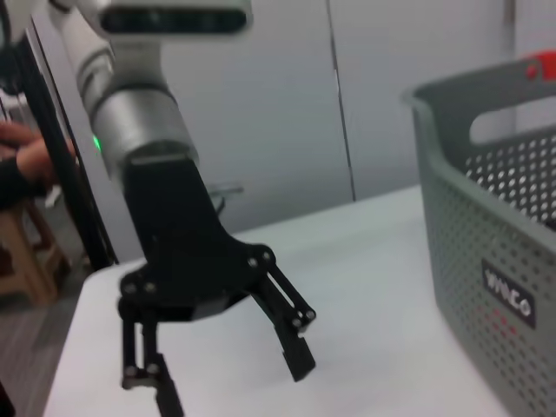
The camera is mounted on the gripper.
From where the picture was taken, the bin at [494, 278] is about 12.6in away.
The depth of the spot at [458, 183] is 12.9in.
The spot at [367, 22] and the spot at [448, 200] differ in depth, and the closer of them is the spot at [448, 200].
Ranking the spot at [411, 394] and the spot at [255, 168] by depth, the farther comes out as the spot at [255, 168].
The camera sees the spot at [268, 23] at a depth of 27.7in.
